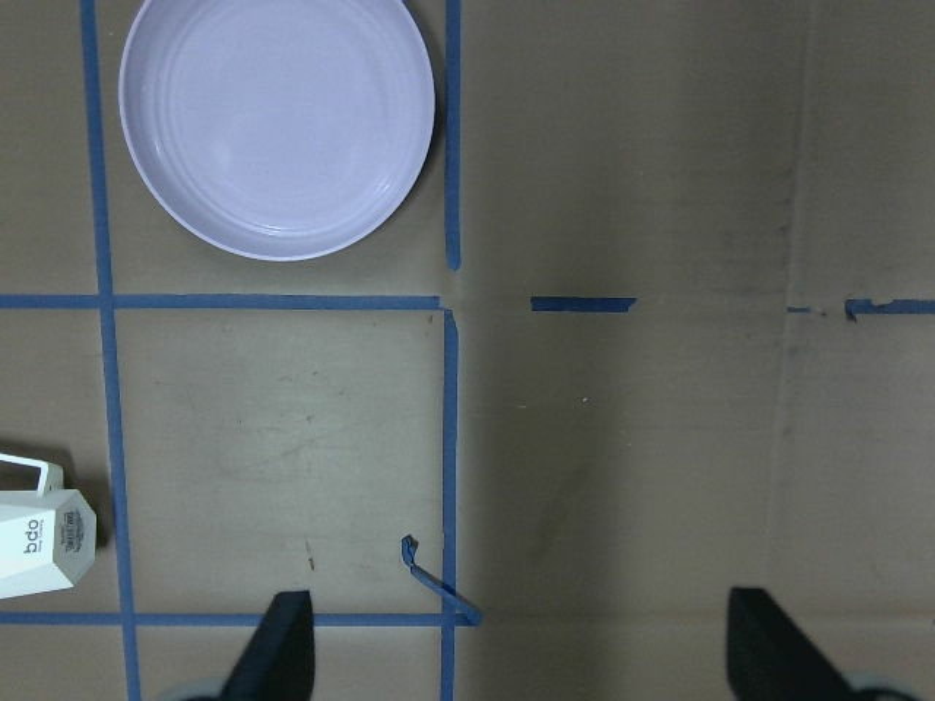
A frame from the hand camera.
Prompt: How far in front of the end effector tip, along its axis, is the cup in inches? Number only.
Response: 10

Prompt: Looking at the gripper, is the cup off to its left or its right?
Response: left

